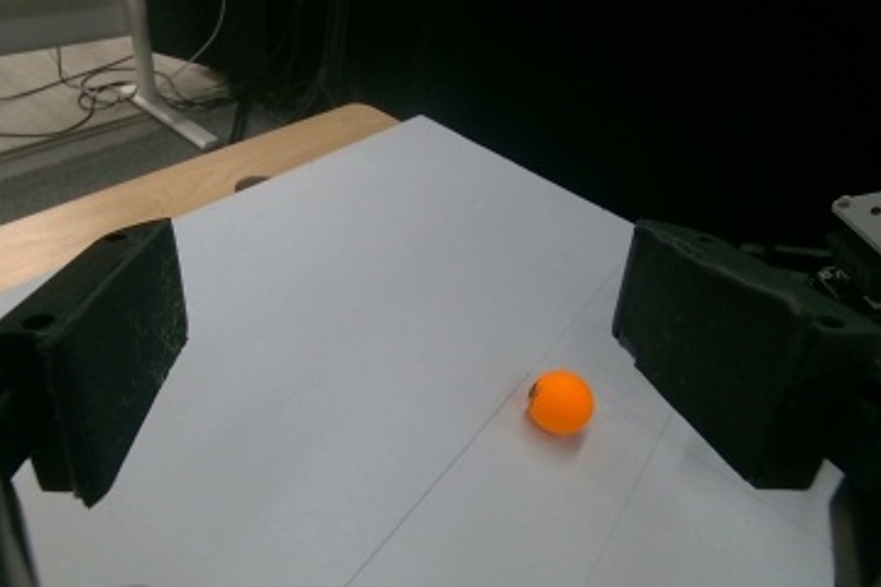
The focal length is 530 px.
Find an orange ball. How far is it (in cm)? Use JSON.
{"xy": [561, 402], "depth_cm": 32.5}
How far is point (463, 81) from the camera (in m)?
1.45
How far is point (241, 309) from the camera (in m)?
0.39
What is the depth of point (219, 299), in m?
0.39
